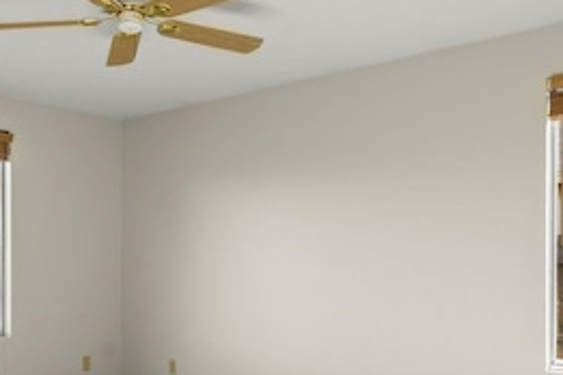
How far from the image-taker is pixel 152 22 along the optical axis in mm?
3025

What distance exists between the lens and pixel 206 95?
5.13 m

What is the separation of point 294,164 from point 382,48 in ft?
3.37

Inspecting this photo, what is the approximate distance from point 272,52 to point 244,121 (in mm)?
1008

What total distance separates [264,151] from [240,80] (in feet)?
1.78

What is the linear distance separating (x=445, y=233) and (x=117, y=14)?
2.32 metres

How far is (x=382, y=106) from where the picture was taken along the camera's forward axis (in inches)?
176

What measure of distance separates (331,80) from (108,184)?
2164mm

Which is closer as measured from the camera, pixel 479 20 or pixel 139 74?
pixel 479 20

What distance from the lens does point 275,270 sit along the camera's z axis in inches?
190

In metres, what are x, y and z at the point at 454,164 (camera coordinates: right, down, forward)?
(0.98, -0.11, 4.17)

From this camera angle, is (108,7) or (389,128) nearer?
(108,7)

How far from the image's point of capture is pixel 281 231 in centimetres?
483

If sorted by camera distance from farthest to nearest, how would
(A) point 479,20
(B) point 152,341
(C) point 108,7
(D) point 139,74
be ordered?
(B) point 152,341 > (D) point 139,74 > (A) point 479,20 > (C) point 108,7

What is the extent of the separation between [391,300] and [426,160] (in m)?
0.88

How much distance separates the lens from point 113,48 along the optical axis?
313cm

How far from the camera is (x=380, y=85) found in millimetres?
4490

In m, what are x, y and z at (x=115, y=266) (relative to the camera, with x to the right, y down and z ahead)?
(-1.46, 0.69, 5.69)

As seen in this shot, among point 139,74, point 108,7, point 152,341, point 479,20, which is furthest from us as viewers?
point 152,341

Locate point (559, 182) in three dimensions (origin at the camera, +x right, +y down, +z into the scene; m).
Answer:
(1.45, -0.01, 3.89)

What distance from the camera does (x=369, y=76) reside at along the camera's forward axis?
179 inches

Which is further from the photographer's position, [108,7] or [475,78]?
[475,78]

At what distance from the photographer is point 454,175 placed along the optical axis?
13.7ft
